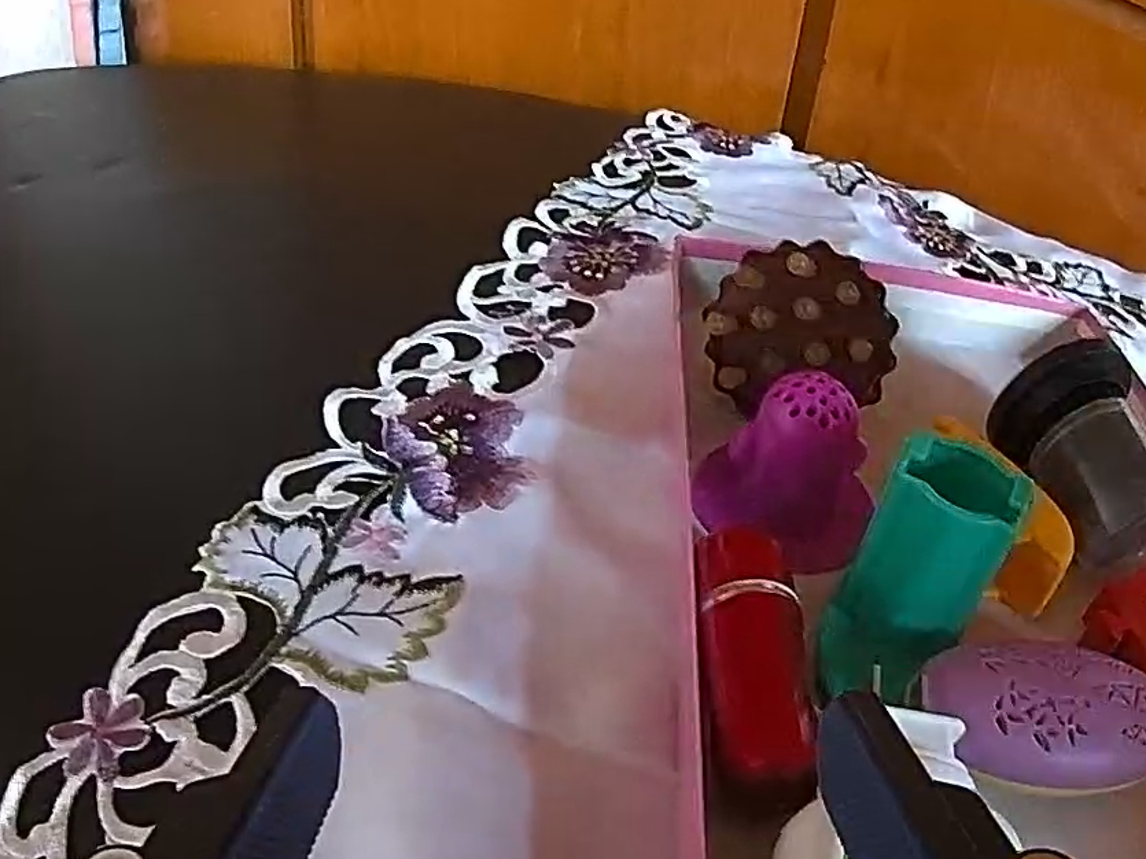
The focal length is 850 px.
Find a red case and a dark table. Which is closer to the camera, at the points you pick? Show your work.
Red case: pixel (755, 663), depth ≈ 18.4 cm
Dark table: pixel (34, 338), depth ≈ 30.1 cm
Comparison: 18.4 < 30.1
Closer to the camera: red case
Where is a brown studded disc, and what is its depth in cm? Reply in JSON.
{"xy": [799, 327], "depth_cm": 25.7}
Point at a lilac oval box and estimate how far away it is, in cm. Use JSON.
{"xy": [1064, 711], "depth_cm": 16.8}
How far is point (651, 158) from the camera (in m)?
0.45
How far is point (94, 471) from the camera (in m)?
0.25
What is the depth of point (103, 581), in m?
0.21
